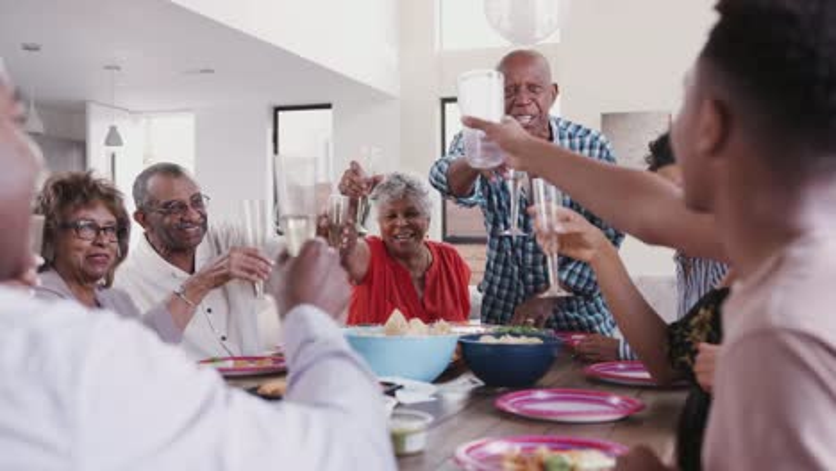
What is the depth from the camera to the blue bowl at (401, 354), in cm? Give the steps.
Opposite edges: (345, 336), (457, 345)
Real span parallel to the image plane ≈ 25.0 cm
Span in the image = √((457 - 345)² + (345 - 336)²) = 112 px
Focal length ≈ 850 px
Depth = focal length × real span / span in the image = 850 × 25.0 / 112 = 189.7 cm
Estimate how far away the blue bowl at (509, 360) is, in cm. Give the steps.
Opposite edges: (460, 351), (560, 348)
Real span parallel to the image plane ≈ 21.7 cm
Span in the image = √((560 - 460)² + (351 - 348)²) = 100 px
Depth = focal length × real span / span in the image = 850 × 21.7 / 100 = 184.4 cm
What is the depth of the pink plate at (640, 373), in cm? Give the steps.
Opposite edges: (585, 375), (685, 381)
Real span parallel to the image plane ≈ 23.5 cm
Span in the image = √((685 - 585)² + (381 - 375)²) = 100 px
Depth = focal length × real span / span in the image = 850 × 23.5 / 100 = 199.8 cm
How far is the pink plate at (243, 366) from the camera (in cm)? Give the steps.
Opposite edges: (200, 363), (284, 359)
Real span parallel to the image plane ≈ 20.9 cm
Span in the image = √((284 - 200)² + (363 - 359)²) = 84 px
Depth = focal length × real span / span in the image = 850 × 20.9 / 84 = 211.5 cm
